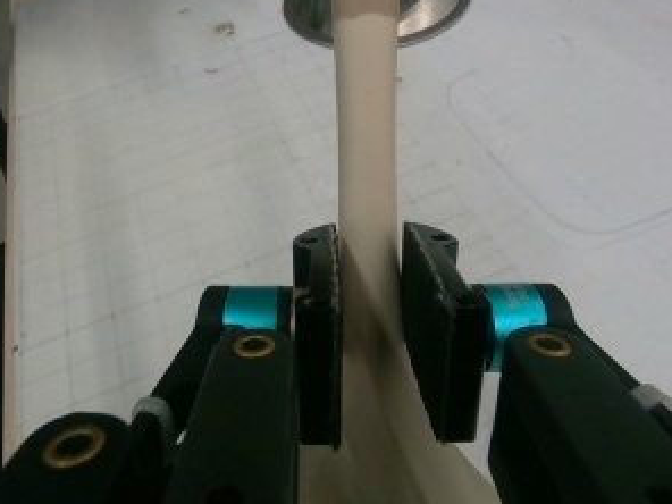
Say which is nearer to the lens: pixel [64, 364] or pixel [39, 87].
[A] pixel [64, 364]
[B] pixel [39, 87]
Answer:
[A] pixel [64, 364]
What's the distance to pixel [73, 126] from the camera position?
[A] 704 mm
[B] 336 mm
Answer:
[B] 336 mm
Please identify which of pixel [407, 425] and pixel [602, 148] is nearest the camera.
[A] pixel [407, 425]
[B] pixel [602, 148]
Answer:
[A] pixel [407, 425]
